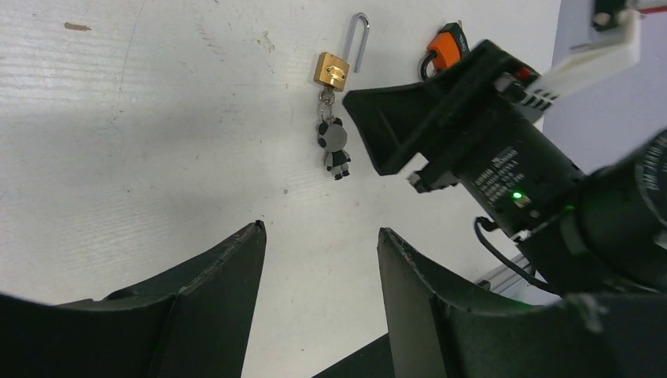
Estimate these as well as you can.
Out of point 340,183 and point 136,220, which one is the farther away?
point 340,183
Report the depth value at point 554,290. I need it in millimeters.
186
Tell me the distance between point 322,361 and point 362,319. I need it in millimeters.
68
